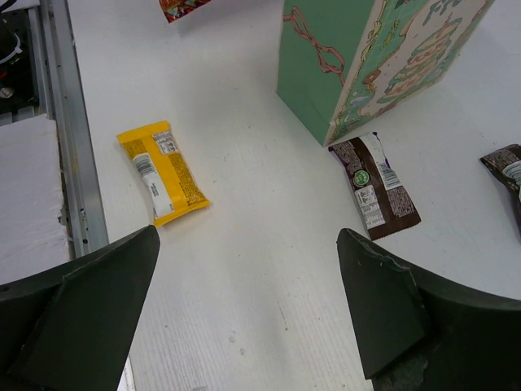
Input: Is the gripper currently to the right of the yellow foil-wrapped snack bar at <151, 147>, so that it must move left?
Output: yes
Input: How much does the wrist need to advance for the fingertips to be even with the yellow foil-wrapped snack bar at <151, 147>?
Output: 212 mm
